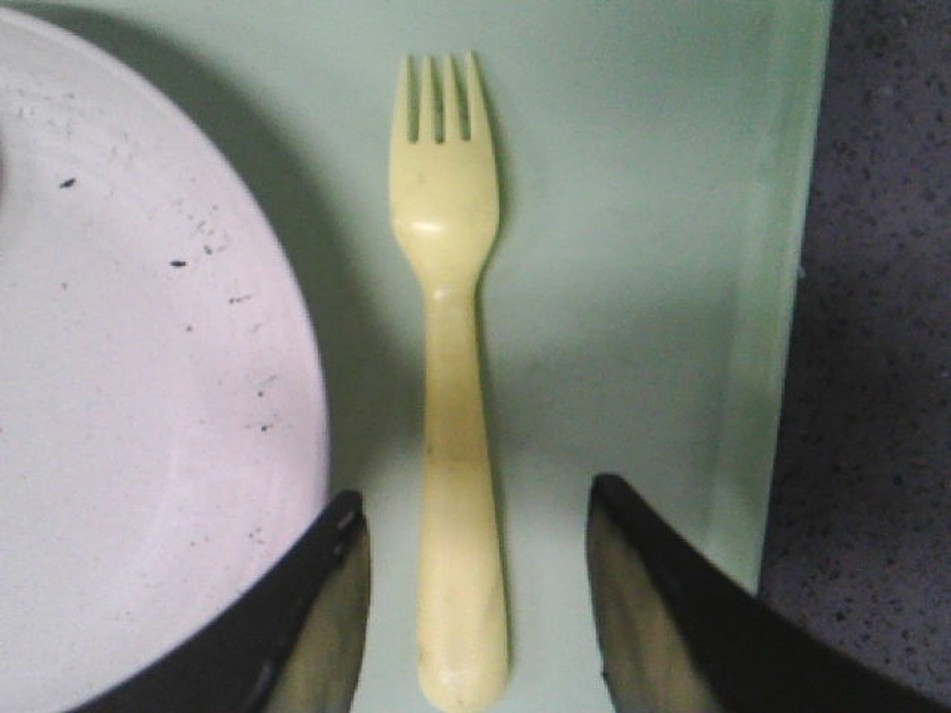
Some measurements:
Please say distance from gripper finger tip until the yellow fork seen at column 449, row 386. 6.4 centimeters
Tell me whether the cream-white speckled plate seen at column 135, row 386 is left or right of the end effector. left
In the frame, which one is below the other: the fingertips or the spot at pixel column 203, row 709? the spot at pixel column 203, row 709
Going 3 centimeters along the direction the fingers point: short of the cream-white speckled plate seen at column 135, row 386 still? yes
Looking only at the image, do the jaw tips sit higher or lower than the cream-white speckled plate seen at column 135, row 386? lower
